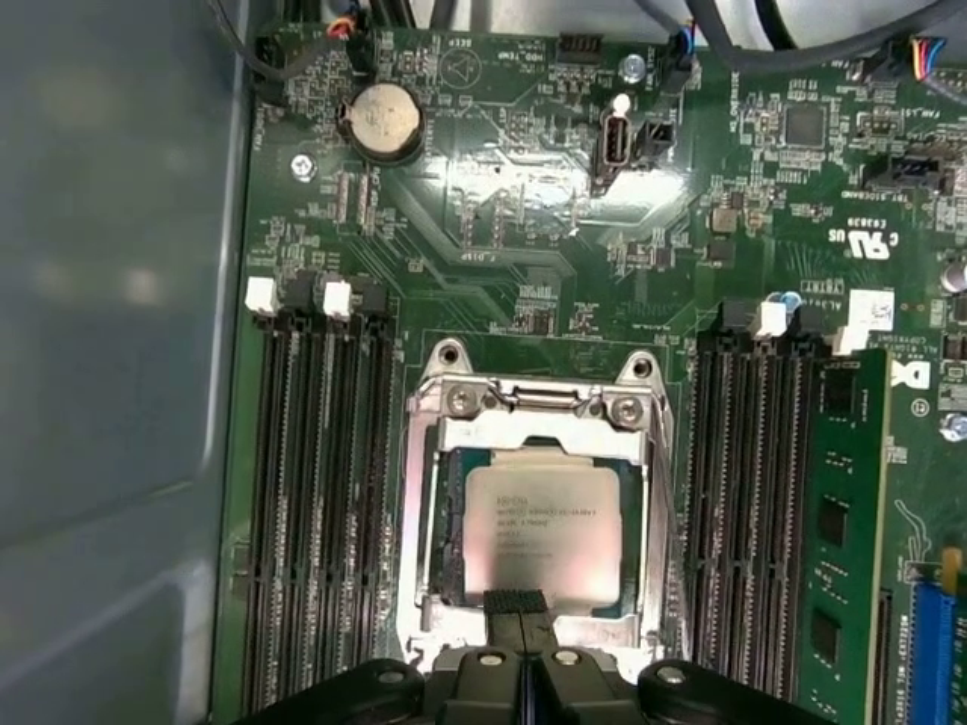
- estimated depth of the cpu: 16 centimetres
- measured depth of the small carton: Not found
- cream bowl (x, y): Not in frame
- coin cell battery (x, y): 380,117
- green memory module (x, y): 840,527
